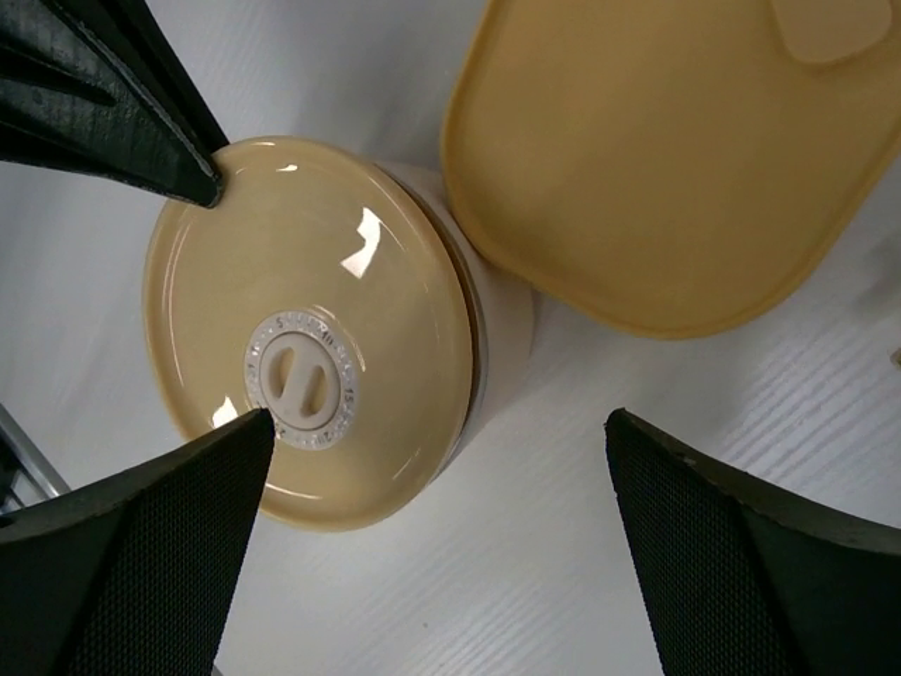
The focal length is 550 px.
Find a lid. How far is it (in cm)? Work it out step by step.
Location: (662, 165)
Edge pixels: (444, 169), (883, 169)
Span in pixels = 883 - 444 = 439 px
Actual span: about 10.3 cm
Distance from the camera = focal length * actual span / span in pixels = 550 * 10.3 / 439 = 12.9 cm
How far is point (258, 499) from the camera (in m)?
0.136
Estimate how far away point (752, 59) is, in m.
0.124
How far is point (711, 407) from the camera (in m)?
0.188
